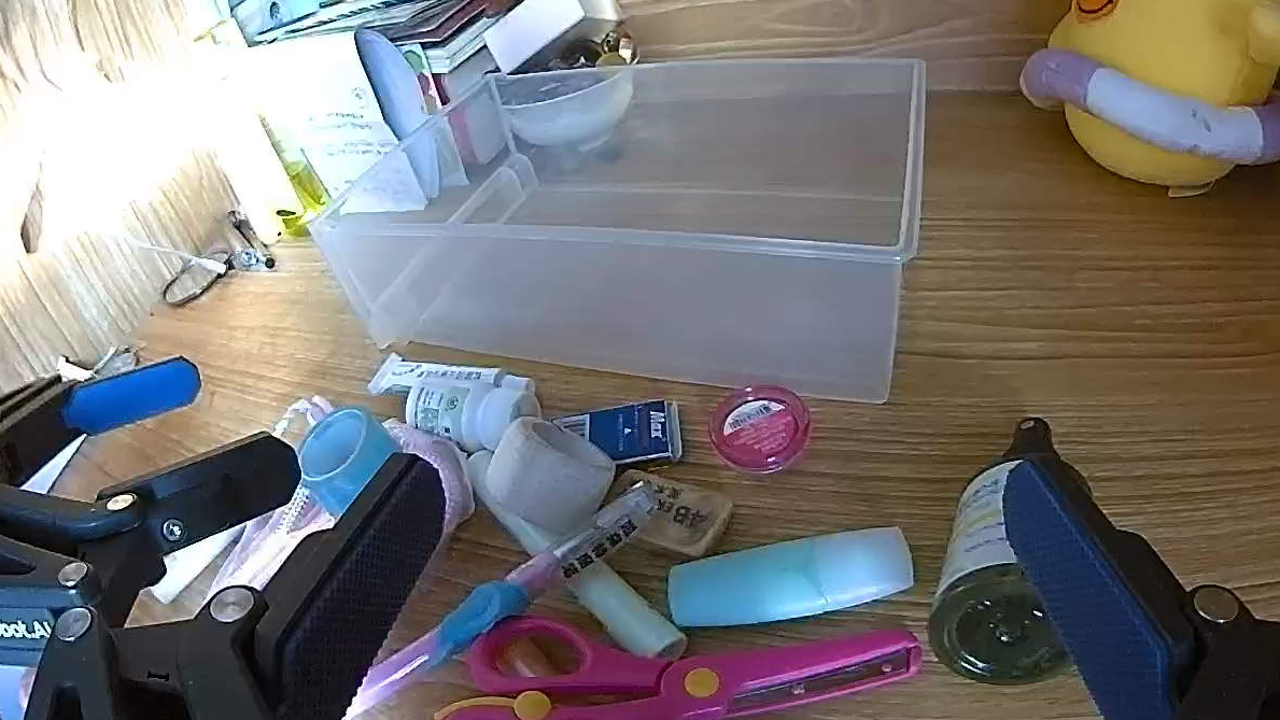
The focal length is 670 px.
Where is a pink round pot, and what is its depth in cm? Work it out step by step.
Pixel: (759, 426)
Endpoints: (709, 428), (812, 428)
Apparent size = 812 - 709 = 103 px
True size ≈ 3.5 cm
Depth = focal length × true size / apparent size = 670 × 3.5 / 103 = 22.8 cm
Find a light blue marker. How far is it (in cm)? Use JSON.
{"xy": [789, 586], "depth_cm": 17.0}
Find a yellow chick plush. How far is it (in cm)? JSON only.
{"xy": [1177, 37], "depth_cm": 23.6}
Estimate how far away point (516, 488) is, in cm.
18.6
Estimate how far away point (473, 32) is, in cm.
38.8
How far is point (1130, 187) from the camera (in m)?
0.313
